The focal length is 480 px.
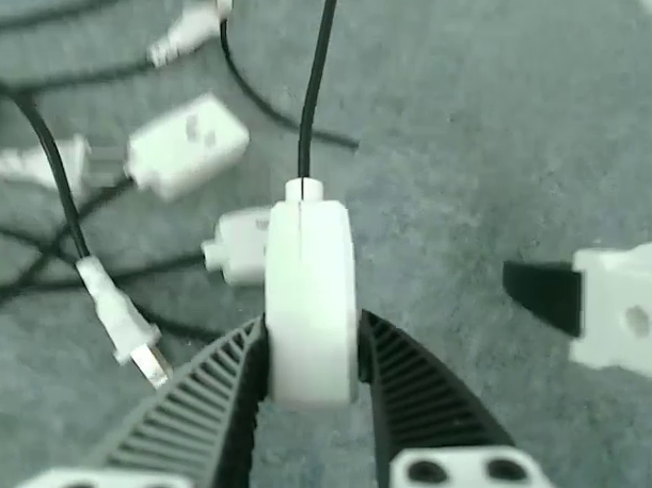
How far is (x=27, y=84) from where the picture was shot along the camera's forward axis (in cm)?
22.7

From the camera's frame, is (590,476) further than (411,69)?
No

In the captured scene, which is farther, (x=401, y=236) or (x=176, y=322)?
(x=401, y=236)

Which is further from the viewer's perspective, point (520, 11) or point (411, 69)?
point (520, 11)

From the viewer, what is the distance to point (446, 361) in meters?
0.24

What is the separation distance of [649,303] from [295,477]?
0.14m

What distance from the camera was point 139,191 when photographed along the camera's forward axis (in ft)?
0.73

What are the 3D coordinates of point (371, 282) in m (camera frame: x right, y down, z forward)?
(0.024, 0.020, 0.247)

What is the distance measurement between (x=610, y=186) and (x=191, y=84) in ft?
1.01

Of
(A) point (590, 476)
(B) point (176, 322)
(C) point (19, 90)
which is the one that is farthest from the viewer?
(A) point (590, 476)

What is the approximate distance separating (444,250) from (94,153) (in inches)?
7.38

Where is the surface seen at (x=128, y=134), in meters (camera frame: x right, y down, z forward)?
(-0.096, -0.053, 0.235)

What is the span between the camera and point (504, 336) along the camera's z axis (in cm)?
26.4

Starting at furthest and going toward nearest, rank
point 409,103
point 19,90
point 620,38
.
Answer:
point 620,38 → point 409,103 → point 19,90

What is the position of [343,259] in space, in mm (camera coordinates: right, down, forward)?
(4, 4, 124)

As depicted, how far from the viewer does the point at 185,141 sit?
22.2cm

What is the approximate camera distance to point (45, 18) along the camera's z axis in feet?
0.81

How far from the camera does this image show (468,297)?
0.875 feet

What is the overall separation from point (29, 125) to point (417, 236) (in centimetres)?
20.0

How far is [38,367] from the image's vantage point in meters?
0.18

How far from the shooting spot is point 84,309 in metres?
0.19

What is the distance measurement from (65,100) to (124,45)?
4.9cm

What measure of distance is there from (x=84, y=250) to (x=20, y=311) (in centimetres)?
3.2
